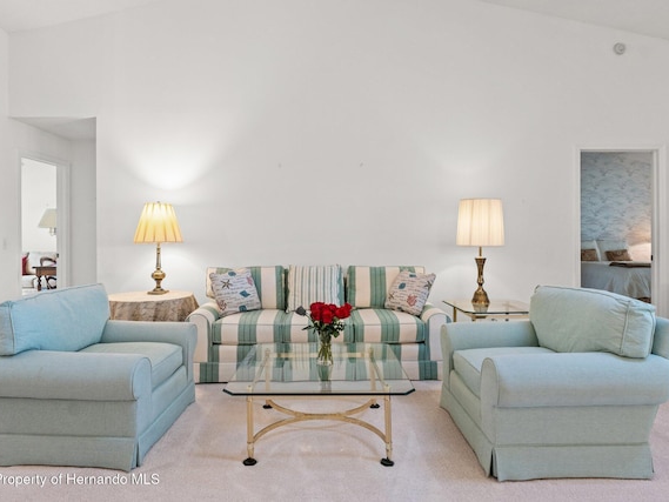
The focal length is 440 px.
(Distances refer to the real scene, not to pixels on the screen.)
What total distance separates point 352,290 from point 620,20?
3525 millimetres

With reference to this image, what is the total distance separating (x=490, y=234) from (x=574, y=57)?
6.78 ft

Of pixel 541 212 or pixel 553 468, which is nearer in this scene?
pixel 553 468

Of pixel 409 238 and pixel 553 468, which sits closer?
pixel 553 468

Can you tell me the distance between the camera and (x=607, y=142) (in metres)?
4.36

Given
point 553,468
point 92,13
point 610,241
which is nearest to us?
point 553,468

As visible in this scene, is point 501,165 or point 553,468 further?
point 501,165

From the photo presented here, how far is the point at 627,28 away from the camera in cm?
430

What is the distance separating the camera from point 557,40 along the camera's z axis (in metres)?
4.34

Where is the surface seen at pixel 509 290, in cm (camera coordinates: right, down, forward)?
(171, 39, 439)

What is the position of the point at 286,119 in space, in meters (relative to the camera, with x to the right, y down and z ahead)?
(-0.47, -1.27, 4.27)

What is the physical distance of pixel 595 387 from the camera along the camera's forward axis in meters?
1.96

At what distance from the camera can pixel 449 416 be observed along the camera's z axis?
2675mm

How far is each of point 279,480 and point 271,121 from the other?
3.24 meters

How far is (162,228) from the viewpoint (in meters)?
3.85

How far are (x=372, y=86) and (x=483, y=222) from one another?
1.69 m

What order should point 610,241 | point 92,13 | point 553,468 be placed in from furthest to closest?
point 610,241, point 92,13, point 553,468

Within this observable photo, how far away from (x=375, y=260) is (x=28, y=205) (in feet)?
23.3

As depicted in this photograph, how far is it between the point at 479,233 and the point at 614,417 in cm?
203

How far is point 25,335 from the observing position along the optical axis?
2.07 m

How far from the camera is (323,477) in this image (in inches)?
78.1

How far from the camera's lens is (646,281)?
5516 mm

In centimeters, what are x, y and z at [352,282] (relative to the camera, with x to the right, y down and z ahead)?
(15, 28, 391)
